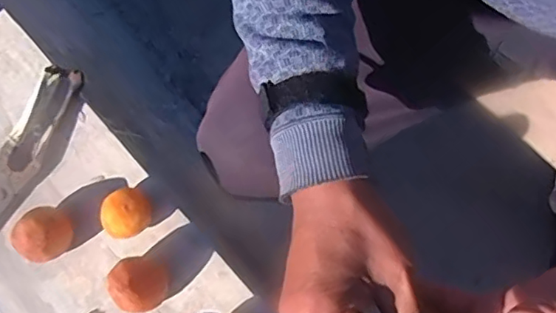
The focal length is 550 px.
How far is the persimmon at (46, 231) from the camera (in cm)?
52.2
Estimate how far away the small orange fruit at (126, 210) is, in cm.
53.1
